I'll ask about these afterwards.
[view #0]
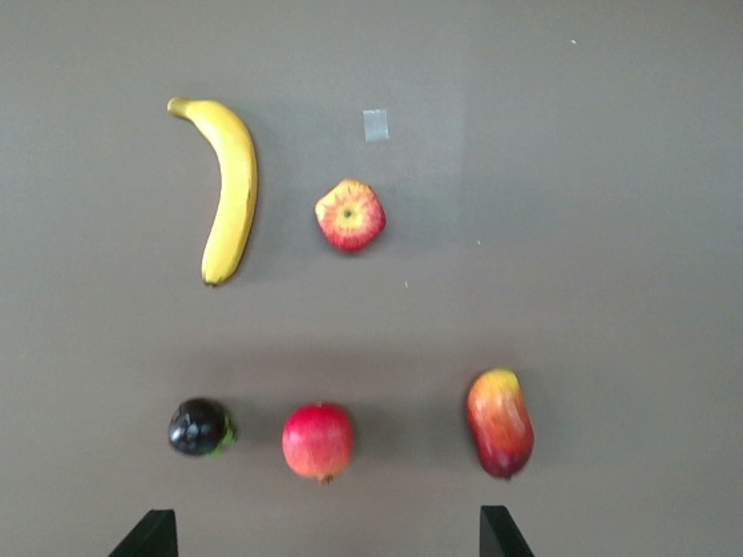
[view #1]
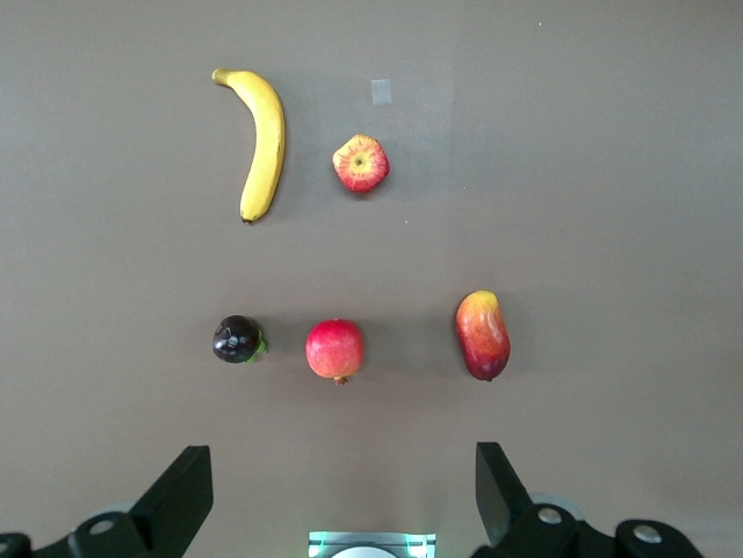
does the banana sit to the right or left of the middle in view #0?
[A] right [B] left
B
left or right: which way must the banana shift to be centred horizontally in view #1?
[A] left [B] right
B
